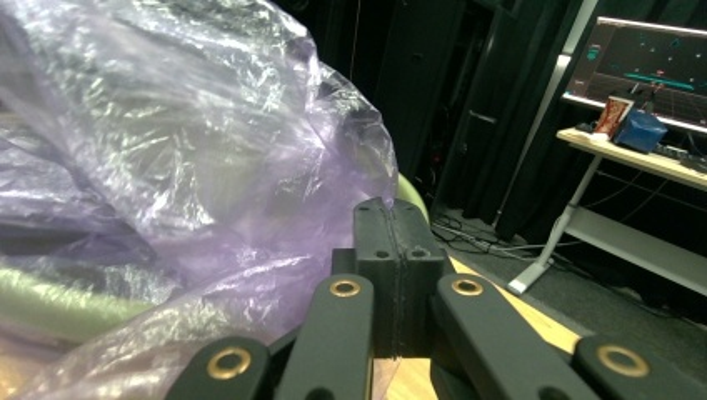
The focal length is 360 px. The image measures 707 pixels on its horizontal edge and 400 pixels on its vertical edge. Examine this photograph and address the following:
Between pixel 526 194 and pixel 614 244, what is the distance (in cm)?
47.8

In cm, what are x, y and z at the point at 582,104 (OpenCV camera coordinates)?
(102.4, -42.6, 160.3)

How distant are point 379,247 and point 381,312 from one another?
1.5cm

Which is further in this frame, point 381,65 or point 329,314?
point 381,65

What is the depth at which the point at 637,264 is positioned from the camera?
162.2 cm

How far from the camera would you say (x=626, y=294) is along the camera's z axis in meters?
1.814

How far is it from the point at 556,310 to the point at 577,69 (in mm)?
1075

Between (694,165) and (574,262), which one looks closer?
(694,165)

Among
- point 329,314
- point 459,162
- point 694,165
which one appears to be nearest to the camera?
point 329,314

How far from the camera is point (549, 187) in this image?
76.85 inches

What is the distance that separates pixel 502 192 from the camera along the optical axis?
213.3 centimetres

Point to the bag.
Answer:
[167, 125]

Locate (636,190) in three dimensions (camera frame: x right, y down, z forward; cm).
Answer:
(132.9, -4.2, 168.7)

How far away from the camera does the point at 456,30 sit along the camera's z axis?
1442mm

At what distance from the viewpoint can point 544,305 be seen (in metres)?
1.612

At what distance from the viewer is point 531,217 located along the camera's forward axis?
80.59 inches

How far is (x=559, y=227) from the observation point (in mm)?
1753

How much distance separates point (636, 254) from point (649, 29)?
3.118 feet
